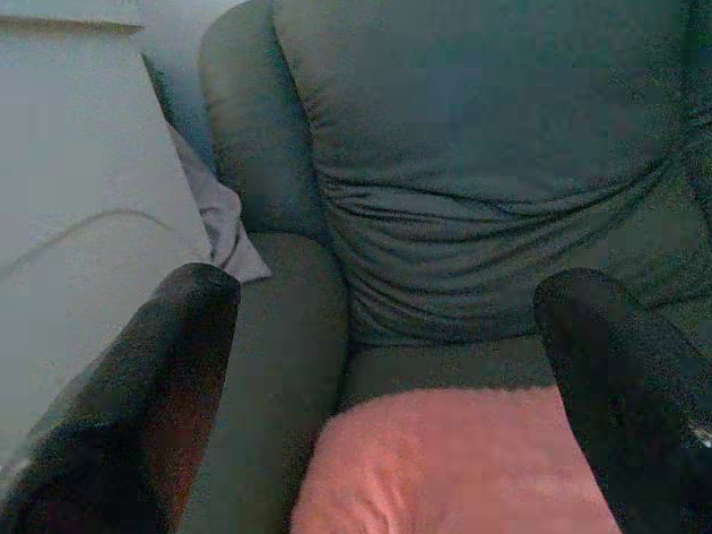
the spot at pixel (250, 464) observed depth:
33.7 cm
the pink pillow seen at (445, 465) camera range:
30.7 cm
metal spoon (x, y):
no metal spoon visible
